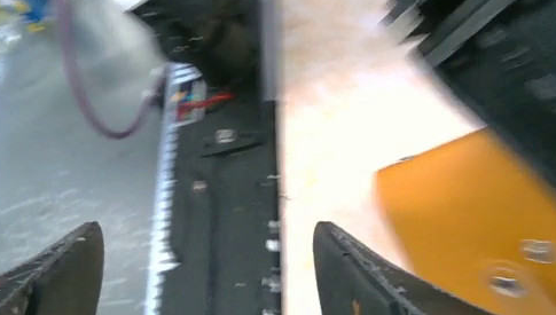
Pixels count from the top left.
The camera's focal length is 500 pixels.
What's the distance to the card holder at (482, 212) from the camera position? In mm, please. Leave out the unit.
201

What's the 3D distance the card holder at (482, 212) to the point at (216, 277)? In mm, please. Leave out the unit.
268

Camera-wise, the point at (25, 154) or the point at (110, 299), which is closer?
point at (110, 299)

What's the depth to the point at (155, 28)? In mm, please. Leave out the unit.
407

